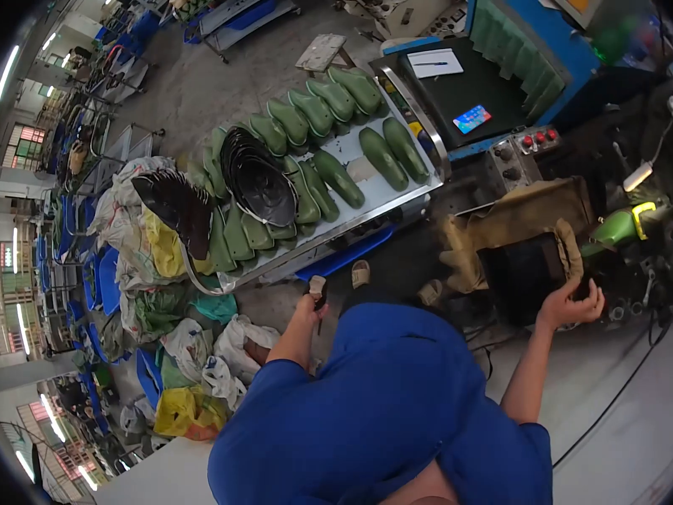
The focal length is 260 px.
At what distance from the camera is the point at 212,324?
1.72 meters

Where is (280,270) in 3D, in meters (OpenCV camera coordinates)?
(-0.268, 0.085, 1.214)

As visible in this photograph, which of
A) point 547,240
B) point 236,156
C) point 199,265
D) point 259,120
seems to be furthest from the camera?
point 199,265

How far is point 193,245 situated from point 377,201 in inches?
25.16

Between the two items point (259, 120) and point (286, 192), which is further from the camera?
point (259, 120)

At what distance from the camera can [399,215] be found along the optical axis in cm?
105.9

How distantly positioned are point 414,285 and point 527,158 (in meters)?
1.03

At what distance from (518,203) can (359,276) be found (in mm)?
1027

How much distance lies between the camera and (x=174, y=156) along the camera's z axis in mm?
2084

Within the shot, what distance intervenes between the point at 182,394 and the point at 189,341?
1.356 feet

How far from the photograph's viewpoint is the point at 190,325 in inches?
69.50

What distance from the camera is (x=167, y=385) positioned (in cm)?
165.1

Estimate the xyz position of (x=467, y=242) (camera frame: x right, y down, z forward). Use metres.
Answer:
(0.429, -0.034, 0.773)

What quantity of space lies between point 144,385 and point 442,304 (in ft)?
9.98

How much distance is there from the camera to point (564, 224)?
38.6cm

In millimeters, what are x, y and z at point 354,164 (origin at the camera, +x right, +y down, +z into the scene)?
(57, -296, 838)

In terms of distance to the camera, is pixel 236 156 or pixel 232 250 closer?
pixel 236 156

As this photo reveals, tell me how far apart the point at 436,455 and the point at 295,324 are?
1.713ft

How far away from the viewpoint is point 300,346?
593 mm

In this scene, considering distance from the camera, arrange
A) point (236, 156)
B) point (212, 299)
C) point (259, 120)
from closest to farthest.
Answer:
1. point (236, 156)
2. point (259, 120)
3. point (212, 299)

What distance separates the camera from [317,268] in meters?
1.31

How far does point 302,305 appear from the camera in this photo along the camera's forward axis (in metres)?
0.74
